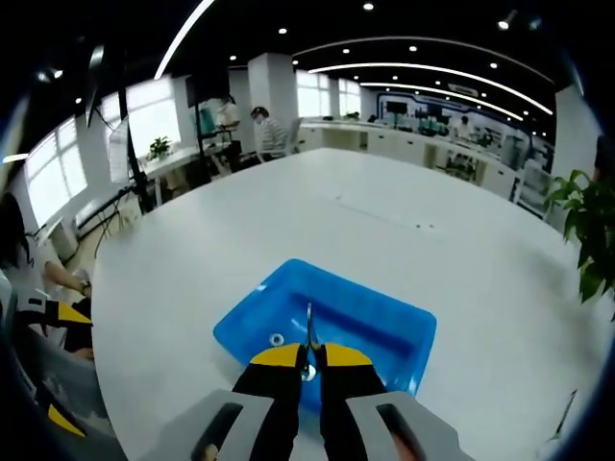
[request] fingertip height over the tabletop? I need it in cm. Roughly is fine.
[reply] ~7 centimetres
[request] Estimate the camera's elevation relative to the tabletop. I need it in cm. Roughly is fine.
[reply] ~20 centimetres
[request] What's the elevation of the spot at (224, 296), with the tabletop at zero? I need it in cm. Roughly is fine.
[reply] ~0 centimetres
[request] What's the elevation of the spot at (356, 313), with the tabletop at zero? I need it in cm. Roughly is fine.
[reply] ~2 centimetres
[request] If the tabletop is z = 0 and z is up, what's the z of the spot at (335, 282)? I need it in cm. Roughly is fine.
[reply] ~5 centimetres
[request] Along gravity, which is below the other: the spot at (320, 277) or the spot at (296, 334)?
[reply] the spot at (296, 334)
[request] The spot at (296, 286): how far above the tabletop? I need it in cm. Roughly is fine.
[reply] ~2 centimetres
